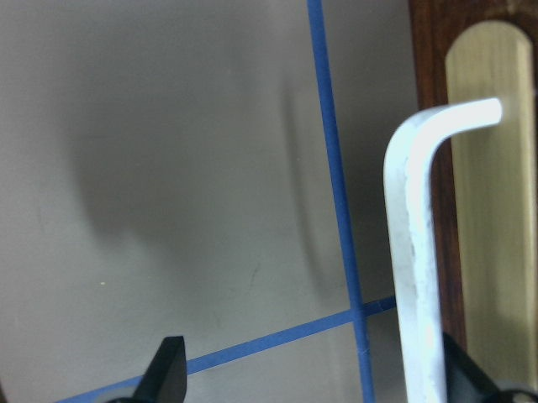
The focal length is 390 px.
**To aim at the pale yellow oblong backplate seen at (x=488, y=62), where should the TCP go, across and up or down?**
5.7 centimeters right and 10.6 centimeters up

